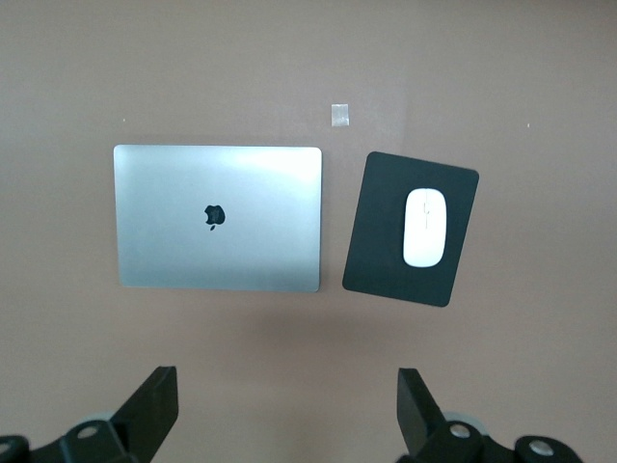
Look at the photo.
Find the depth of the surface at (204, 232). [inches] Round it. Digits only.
22
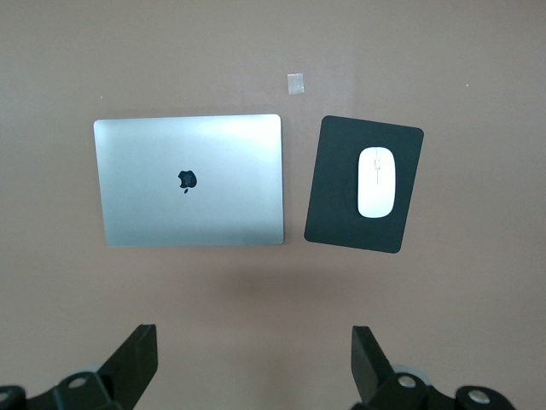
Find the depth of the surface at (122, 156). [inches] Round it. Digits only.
21
